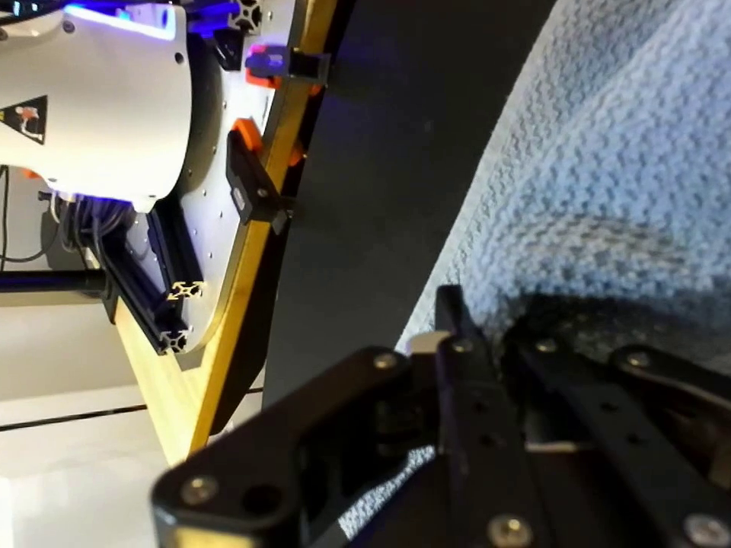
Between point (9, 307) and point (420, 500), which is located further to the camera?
point (9, 307)

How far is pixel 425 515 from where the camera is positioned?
0.272ft

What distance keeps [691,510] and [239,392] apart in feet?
1.72

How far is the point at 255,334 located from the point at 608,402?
44.4 centimetres

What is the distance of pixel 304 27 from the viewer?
378 mm

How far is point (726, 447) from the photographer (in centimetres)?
10.4

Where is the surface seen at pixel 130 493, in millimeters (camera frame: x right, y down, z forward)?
(-537, 503, 1289)

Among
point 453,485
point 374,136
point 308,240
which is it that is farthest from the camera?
point 308,240

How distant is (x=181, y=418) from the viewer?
0.55 metres

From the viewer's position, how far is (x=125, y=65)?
0.42m

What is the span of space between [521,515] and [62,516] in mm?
1389

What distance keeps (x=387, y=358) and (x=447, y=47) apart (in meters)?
0.17

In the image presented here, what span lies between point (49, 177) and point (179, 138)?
0.348 ft

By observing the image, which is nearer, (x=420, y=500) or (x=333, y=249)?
(x=420, y=500)

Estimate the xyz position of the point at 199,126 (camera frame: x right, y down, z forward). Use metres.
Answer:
(-0.144, -0.128, 0.490)

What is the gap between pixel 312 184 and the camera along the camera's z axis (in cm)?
32.6

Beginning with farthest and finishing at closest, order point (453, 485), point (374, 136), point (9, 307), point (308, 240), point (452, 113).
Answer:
point (9, 307) > point (308, 240) > point (374, 136) > point (452, 113) > point (453, 485)

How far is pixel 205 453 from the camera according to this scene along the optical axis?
0.09 meters

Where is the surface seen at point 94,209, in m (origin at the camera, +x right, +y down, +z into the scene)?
(-0.259, -0.062, 0.542)

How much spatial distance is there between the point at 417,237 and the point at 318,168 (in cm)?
9.5

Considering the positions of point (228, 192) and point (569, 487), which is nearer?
point (569, 487)

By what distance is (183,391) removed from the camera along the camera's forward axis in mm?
542

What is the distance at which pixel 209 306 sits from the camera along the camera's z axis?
0.47 meters
